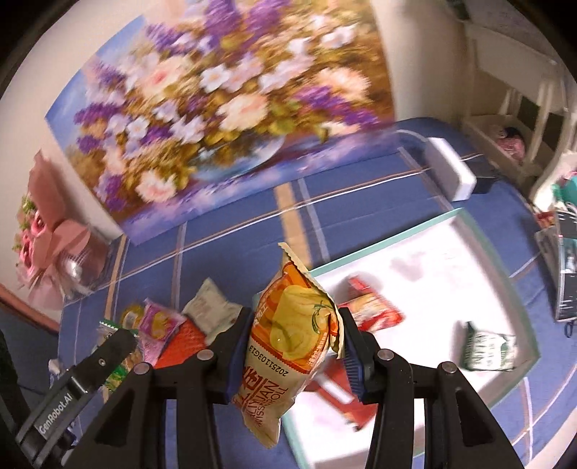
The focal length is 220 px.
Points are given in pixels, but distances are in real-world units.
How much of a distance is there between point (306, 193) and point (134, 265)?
1.263 feet

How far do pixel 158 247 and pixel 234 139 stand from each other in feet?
0.85

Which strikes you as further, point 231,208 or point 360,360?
point 231,208

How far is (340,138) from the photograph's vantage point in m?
0.32

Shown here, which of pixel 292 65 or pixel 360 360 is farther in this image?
pixel 292 65

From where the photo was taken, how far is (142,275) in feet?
1.20

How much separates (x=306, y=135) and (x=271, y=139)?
56 mm

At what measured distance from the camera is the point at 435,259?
0.766ft

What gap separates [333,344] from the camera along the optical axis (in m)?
0.09

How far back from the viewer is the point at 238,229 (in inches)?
13.61

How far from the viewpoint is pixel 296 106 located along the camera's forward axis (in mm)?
276

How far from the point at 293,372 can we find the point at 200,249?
312mm

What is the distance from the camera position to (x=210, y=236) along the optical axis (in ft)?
1.17

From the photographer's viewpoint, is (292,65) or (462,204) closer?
(292,65)

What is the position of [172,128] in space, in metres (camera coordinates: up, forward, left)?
(0.193, 0.267, 0.184)

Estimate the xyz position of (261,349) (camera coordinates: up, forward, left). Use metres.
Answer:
(-0.041, 0.088, 0.013)

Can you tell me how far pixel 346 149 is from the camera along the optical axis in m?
0.34

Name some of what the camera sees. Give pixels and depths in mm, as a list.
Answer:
- orange pack [292, 339]: 86 mm
- white tray [426, 267]: 232 mm
